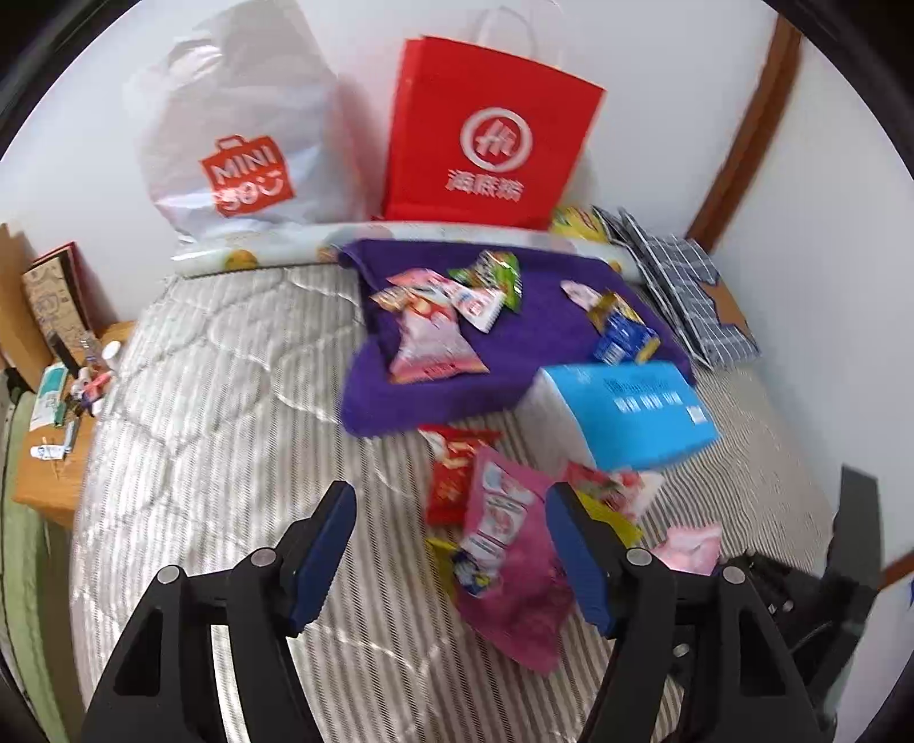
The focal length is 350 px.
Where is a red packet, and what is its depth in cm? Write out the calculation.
Location: (455, 480)
Endpoints: (455, 525), (459, 428)
Span in pixels = sqrt((459 - 455)**2 + (525 - 428)**2) = 97 px
Physical span ~ 6.3 cm
Distance from the camera = focal length * physical span / span in pixels = 350 * 6.3 / 97 = 22.7 cm
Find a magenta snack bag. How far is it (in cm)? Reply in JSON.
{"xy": [514, 560], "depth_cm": 14.5}
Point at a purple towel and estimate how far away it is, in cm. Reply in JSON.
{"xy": [428, 402], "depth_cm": 23.3}
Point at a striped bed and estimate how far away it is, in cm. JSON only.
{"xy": [217, 412], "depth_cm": 22.2}
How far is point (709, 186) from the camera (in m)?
0.51
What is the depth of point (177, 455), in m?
0.19
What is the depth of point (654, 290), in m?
0.45
